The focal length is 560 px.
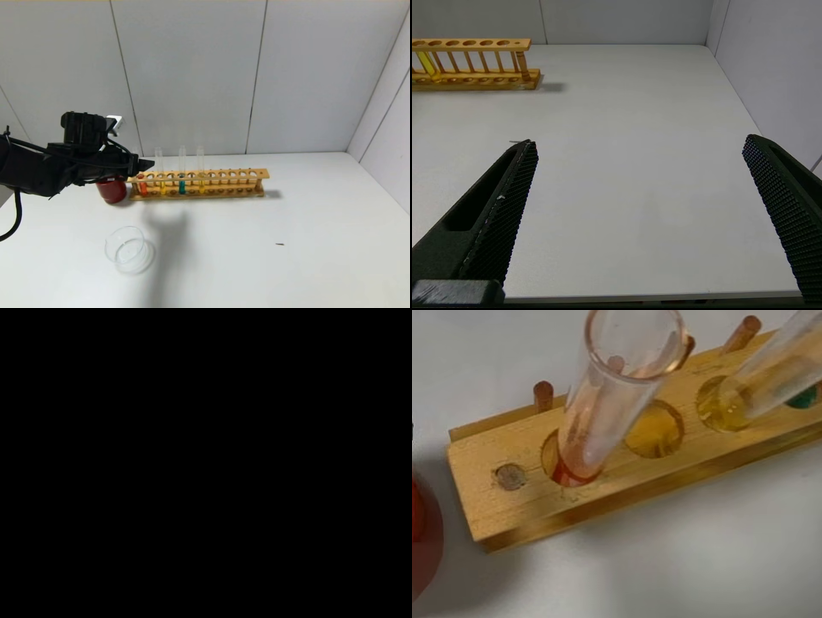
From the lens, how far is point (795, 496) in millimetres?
293

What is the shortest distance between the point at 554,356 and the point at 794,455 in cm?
13.8

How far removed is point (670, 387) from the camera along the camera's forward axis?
0.202m

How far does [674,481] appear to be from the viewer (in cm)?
26.8

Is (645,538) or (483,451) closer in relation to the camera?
(483,451)

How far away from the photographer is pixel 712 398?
20.4cm

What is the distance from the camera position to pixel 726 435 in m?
0.202

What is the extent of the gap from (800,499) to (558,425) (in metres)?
0.155

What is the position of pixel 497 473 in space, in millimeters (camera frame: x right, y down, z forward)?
(-41, 3, 188)

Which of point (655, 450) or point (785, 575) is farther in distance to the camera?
point (785, 575)

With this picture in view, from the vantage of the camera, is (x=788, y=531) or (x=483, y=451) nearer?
(x=483, y=451)

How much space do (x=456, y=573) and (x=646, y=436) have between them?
124 mm

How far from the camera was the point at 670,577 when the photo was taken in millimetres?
276

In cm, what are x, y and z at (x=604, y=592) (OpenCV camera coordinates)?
(-0.7, 6.1, 27.0)

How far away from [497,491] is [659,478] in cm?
5.6

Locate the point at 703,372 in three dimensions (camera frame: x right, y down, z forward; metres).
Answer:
(0.031, -0.034, 0.205)

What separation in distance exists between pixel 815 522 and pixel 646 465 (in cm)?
13.5

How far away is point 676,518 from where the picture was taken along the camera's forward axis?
0.282 meters

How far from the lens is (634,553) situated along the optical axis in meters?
0.276

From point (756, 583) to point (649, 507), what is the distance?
64 mm

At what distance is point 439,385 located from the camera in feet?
0.935
